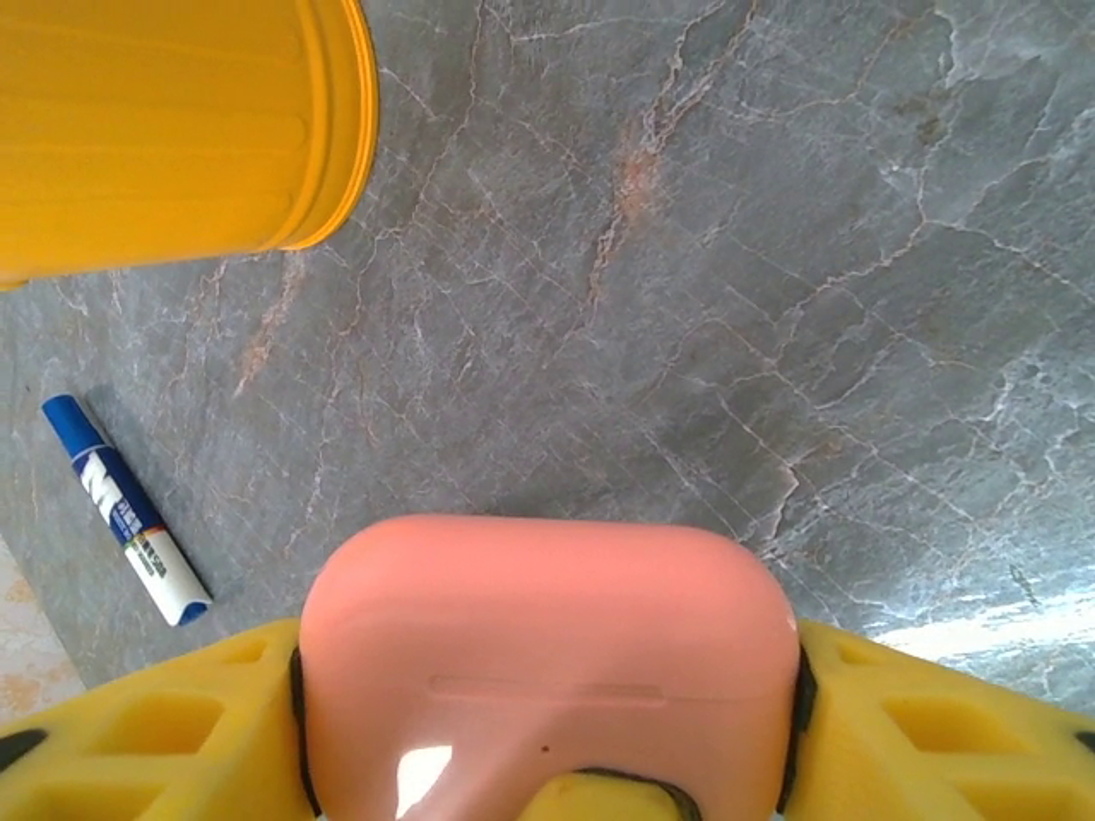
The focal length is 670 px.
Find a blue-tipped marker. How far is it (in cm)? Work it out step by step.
Pixel: (108, 479)
Opposite edges: (57, 396), (194, 619)
Apparent size = √((194 − 57)² + (619 − 396)²) = 262 px
Real size ≈ 12.9 cm
Distance = focal length × real size / apparent size = 670 × 12.9 / 262 = 33.0 cm
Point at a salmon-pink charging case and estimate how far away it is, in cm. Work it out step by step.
Pixel: (488, 657)
Opposite edges: (303, 668), (796, 668)
Apparent size = 796 − 303 = 493 px
Real size ≈ 5.4 cm
Distance = focal length × real size / apparent size = 670 × 5.4 / 493 = 7.3 cm
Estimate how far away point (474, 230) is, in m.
0.176
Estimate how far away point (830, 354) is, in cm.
13.8
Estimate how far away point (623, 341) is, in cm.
16.2
